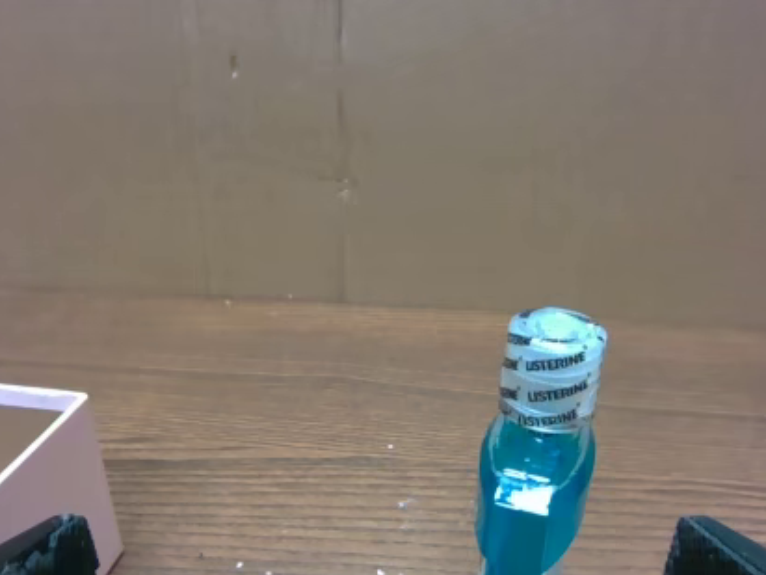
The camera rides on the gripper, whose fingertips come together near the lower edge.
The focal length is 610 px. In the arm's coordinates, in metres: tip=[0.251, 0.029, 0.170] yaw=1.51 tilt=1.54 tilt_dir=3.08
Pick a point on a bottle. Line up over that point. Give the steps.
Bottle: pixel (540, 441)
Spot straight below the gripper: below the image
Offset right in the image ≈ 0.055 m
Offset up in the image ≈ 0.088 m
Image right, in the arm's axes = (cos(yaw), sin(yaw)) = (cos(1.51), sin(1.51)) = (0.061, 0.998)
Image up, in the arm's axes = (-sin(yaw), cos(yaw)) = (-0.998, 0.061)
Move = offset right × image right + offset up × image up = 0.055 × (0.061, 0.998) + 0.088 × (-0.998, 0.061) = (-0.084, 0.060) m
Target = tip + move = (0.251, 0.029) + (-0.084, 0.060) = (0.167, 0.089) m
Distance to move = √((-0.084)² + 0.060²) = 0.103 m
Lined up before the move (within 0.02 m)? 0.103 ≥ 0.02, so no
